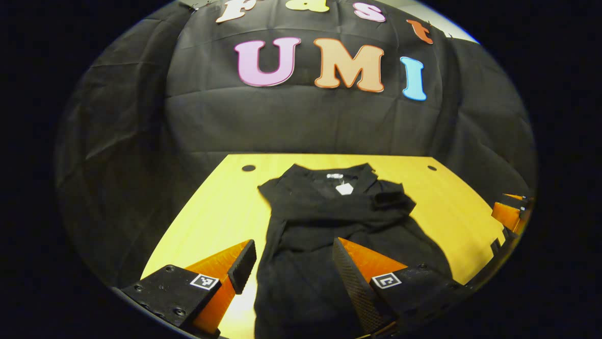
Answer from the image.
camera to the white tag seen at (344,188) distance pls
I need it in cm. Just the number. 41.3
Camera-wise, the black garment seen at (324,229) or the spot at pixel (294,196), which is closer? black garment seen at (324,229)
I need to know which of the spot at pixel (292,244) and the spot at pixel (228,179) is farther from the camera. spot at pixel (228,179)
